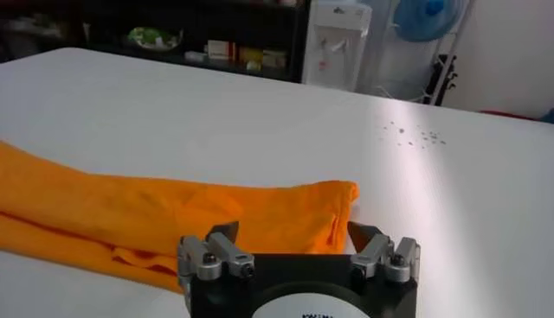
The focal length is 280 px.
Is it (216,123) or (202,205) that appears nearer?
(202,205)

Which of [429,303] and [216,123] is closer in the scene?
[429,303]

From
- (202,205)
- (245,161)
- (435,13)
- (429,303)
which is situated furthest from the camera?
(435,13)

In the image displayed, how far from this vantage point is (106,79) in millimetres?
600

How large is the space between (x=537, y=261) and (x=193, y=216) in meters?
0.362

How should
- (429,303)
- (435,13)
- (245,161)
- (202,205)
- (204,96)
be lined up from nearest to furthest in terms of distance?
(429,303) → (202,205) → (245,161) → (204,96) → (435,13)

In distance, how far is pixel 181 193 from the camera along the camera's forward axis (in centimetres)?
33.0

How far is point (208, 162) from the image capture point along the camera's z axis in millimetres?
392

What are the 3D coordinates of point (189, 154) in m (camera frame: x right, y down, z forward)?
(-0.130, -0.009, 0.404)

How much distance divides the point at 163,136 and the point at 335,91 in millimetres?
388

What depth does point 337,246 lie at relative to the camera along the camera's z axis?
28.6 cm

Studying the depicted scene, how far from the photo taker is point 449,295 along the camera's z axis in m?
0.254

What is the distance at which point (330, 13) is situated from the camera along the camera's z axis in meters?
1.374

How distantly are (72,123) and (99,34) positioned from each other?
192.9 cm

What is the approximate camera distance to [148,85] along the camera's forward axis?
0.591 metres

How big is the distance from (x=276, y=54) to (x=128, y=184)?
5.392 feet

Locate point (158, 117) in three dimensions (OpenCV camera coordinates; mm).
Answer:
(-208, -72, 483)

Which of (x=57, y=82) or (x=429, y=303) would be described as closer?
(x=429, y=303)

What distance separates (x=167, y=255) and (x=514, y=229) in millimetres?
385

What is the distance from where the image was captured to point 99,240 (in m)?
0.273

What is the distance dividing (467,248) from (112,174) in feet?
1.384

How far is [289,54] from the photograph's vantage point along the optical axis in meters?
1.845

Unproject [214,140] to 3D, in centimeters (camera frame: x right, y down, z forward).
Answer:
(-10.2, -3.1, 43.7)
